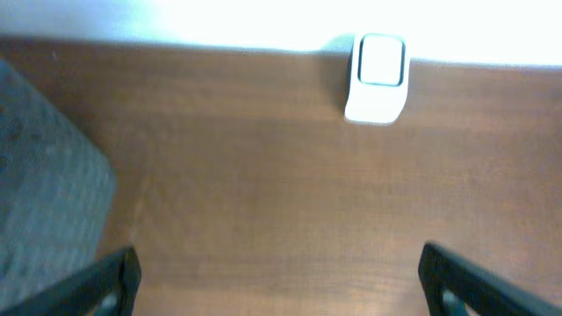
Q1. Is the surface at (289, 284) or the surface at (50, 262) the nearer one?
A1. surface at (50, 262)

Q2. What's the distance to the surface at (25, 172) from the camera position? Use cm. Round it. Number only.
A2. 26

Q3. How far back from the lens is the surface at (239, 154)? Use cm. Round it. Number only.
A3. 47

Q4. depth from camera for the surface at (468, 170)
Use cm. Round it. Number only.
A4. 46

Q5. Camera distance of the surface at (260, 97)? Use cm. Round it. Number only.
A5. 50

